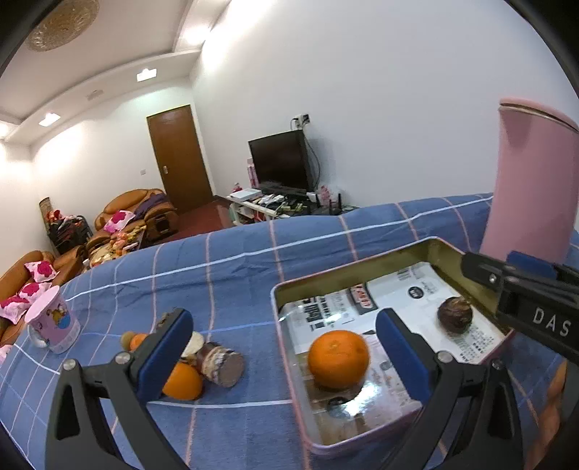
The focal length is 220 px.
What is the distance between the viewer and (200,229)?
9.903ft

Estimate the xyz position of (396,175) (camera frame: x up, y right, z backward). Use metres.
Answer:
(0.387, 0.610, -1.041)

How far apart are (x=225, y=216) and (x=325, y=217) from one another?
10.538 ft

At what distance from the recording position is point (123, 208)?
9.639ft

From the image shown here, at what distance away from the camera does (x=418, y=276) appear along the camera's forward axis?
0.22m

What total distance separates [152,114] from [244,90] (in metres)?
2.49

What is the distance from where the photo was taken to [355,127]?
1.12 m

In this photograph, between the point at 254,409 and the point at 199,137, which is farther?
the point at 199,137

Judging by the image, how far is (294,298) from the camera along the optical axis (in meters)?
0.22

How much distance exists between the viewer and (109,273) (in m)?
0.29

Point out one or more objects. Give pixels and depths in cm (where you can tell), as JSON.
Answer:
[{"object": "dark brown round fruit", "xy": [454, 317], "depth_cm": 14.3}, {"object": "orange", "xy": [338, 359], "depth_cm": 13.3}, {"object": "newspaper-lined metal tray", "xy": [347, 280], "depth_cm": 22.1}, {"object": "blue checked cloth", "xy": [224, 275], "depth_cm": 26.2}, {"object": "pink printed cup", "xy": [54, 325]}]

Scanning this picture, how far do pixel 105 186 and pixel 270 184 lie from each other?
130.61 inches

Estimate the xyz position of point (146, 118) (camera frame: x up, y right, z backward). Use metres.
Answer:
(2.390, -2.532, -3.032)

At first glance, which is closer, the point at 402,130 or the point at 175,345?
the point at 175,345

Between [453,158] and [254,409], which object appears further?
[453,158]

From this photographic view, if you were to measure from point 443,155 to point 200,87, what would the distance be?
3757 millimetres

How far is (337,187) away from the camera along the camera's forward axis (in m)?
1.46

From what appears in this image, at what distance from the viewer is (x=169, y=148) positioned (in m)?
3.49
